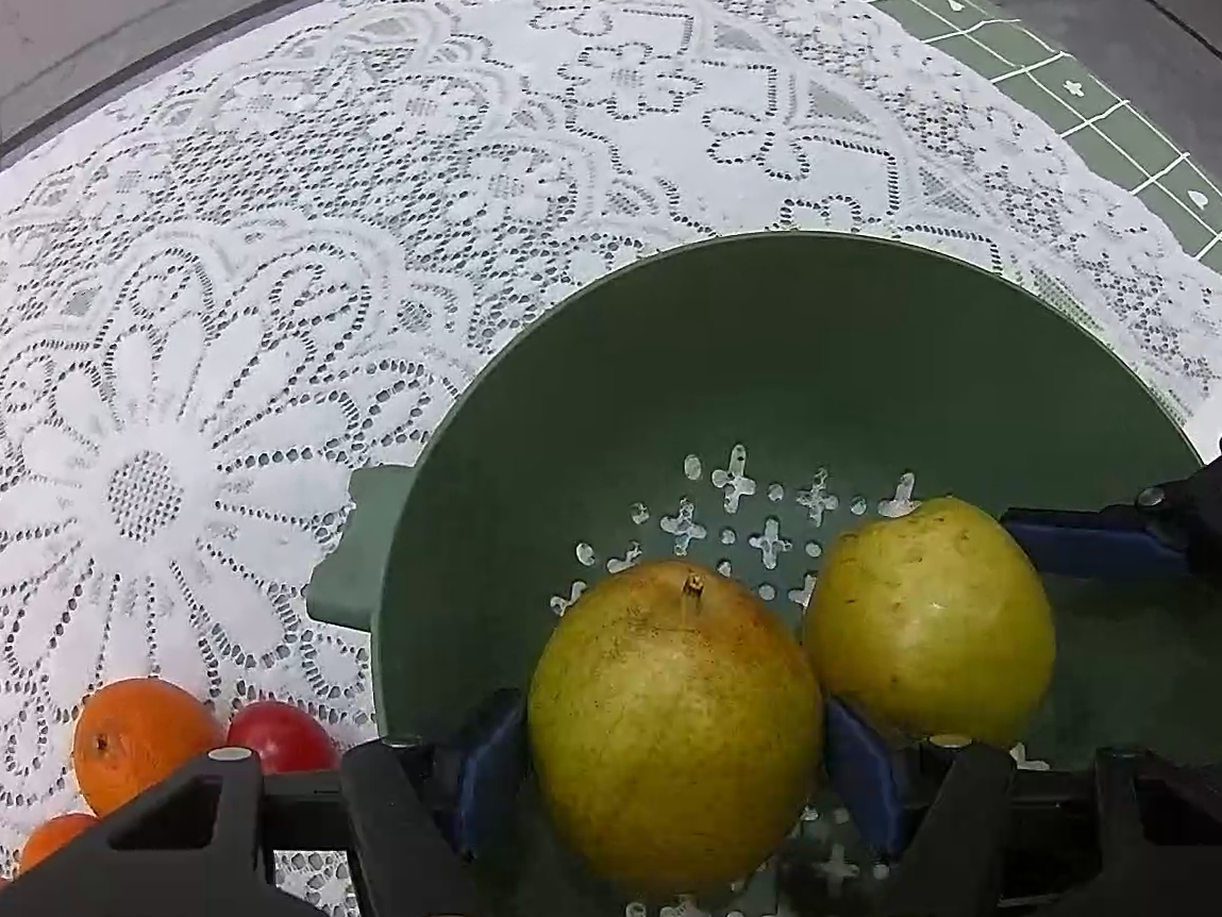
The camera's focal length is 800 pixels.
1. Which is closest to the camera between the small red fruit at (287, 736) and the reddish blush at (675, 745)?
The reddish blush
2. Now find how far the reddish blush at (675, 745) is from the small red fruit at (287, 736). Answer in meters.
0.118m
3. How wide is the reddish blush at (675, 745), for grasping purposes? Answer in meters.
0.053m
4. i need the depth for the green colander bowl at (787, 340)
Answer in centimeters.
21.0cm
